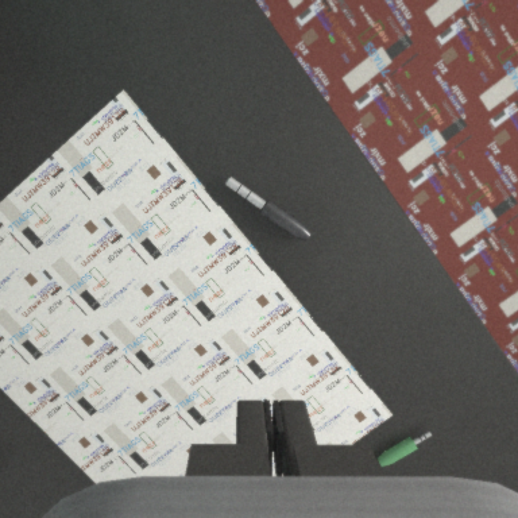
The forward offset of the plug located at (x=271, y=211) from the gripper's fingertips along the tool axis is 135 mm.
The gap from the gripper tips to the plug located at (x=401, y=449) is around 206 mm.
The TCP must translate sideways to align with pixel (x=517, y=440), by 199 mm right.
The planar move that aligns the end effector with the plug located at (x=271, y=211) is 10 mm right and 58 mm up.
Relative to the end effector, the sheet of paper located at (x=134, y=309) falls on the left.
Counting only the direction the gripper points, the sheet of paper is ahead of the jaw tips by 144 mm.
